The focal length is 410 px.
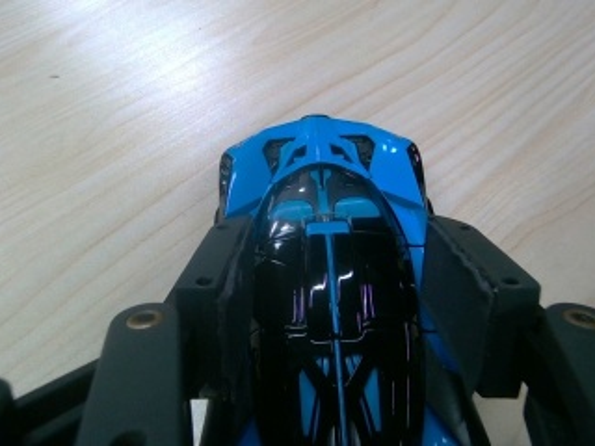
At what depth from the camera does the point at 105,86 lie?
19.2 centimetres

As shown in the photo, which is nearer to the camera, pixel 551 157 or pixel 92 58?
pixel 551 157

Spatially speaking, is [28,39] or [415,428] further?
[28,39]

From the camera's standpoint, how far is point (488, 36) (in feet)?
0.671

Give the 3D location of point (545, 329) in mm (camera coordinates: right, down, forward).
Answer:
(40, 17, 64)

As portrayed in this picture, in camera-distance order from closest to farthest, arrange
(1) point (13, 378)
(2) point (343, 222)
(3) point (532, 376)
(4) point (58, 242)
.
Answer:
(3) point (532, 376)
(2) point (343, 222)
(1) point (13, 378)
(4) point (58, 242)

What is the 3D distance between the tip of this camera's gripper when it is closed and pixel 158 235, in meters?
0.071

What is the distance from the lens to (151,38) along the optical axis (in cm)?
21.0

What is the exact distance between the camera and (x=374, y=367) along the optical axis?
7.9cm

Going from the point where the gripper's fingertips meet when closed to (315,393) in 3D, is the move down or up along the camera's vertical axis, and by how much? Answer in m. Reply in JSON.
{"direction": "down", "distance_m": 0.025}

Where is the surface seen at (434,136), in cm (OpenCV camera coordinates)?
(5.8, -3.7, 17.0)

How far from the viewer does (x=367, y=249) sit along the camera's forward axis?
9.1 cm

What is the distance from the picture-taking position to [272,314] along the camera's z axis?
8.5 cm

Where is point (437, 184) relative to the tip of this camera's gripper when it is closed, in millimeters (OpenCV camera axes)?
(44, -22, 43)

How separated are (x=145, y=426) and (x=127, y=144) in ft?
0.485

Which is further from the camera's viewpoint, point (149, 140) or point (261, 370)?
point (149, 140)

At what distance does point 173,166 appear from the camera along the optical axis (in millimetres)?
165

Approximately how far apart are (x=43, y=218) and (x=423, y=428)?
0.149m

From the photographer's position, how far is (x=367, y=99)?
0.182 meters

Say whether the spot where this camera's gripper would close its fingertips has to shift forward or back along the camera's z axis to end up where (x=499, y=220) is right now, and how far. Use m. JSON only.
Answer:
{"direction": "forward", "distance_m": 0.034}

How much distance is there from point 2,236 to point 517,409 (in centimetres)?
17.9

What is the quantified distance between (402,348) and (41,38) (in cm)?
23.8

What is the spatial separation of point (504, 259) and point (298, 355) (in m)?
0.044

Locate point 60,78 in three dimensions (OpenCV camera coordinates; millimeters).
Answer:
(-115, -70, 195)

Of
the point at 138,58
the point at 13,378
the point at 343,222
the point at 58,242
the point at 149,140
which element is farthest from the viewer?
the point at 138,58

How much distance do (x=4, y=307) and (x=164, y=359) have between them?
0.111 meters

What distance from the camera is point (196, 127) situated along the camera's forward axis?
176 millimetres
